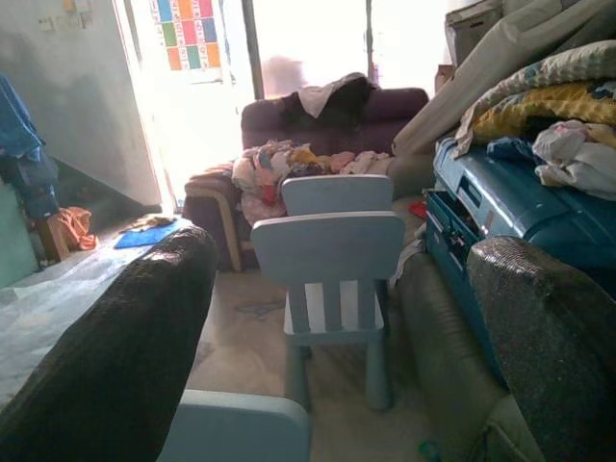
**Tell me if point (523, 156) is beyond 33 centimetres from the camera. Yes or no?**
Yes.

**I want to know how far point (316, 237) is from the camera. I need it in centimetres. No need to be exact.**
Approx. 97 centimetres.

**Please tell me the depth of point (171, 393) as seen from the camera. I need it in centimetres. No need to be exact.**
Approx. 7 centimetres.

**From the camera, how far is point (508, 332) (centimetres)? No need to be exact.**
Approx. 8 centimetres.

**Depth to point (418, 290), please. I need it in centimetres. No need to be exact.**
Approx. 105 centimetres.

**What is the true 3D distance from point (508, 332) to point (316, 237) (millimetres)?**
Approx. 888 millimetres.

